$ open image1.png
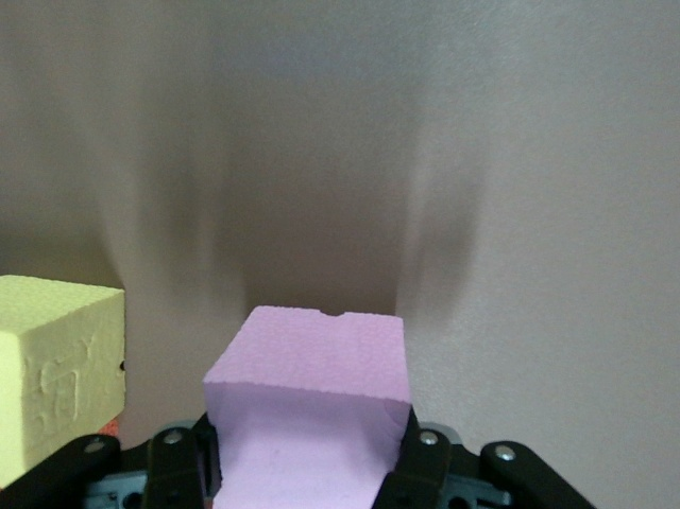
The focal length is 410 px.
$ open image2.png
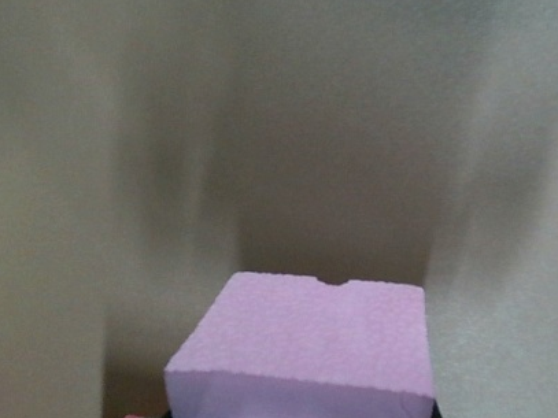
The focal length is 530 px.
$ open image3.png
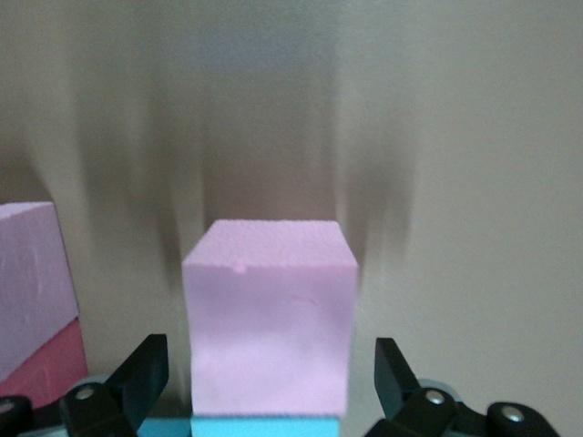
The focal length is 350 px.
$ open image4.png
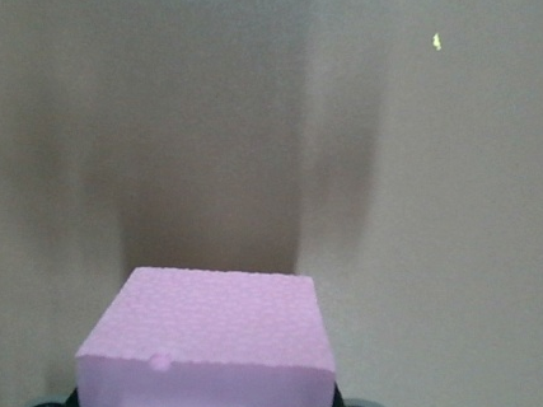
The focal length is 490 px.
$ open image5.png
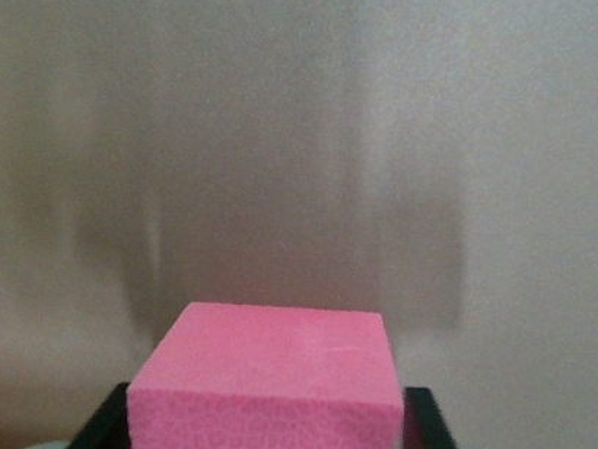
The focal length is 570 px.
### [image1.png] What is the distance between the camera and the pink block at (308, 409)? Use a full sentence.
As far as I can tell, the pink block at (308, 409) is 11.4 cm from the camera.

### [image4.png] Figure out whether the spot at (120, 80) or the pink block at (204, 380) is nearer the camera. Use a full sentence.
From the camera's viewpoint, the closer of the pink block at (204, 380) and the spot at (120, 80) is the pink block at (204, 380).

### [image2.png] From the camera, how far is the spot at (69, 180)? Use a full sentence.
The estimated depth of the spot at (69, 180) from the camera is 20.3 cm.

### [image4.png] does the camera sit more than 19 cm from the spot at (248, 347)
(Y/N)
N

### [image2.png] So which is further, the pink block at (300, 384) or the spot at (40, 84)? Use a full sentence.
Comparing the spot at (40, 84) and the pink block at (300, 384), the more distant object is the spot at (40, 84).

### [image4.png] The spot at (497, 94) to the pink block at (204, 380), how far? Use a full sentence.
The straight-line distance between the spot at (497, 94) and the pink block at (204, 380) is 15.1 cm.

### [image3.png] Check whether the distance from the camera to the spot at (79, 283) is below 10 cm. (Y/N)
N

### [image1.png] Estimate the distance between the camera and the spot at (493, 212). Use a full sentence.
The spot at (493, 212) sits 17.0 cm from the camera.

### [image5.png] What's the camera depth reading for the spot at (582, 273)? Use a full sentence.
The range from the camera to the spot at (582, 273) is 17.2 cm.

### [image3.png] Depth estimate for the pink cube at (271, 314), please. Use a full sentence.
The z-distance from the camera to the pink cube at (271, 314) is 11.9 cm.

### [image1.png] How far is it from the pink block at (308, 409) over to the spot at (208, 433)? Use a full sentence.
From the pink block at (308, 409) to the spot at (208, 433) it is 3.3 cm.

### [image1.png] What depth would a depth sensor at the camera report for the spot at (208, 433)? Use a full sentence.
The range from the camera to the spot at (208, 433) is 12.1 cm.

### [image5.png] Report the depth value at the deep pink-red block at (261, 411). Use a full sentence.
The estimated depth of the deep pink-red block at (261, 411) from the camera is 12.8 cm.

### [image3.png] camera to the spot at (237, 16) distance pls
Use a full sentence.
The estimated depth of the spot at (237, 16) from the camera is 15.1 cm.

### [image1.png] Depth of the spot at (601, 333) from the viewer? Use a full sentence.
The scene depth at the spot at (601, 333) is 17.5 cm.

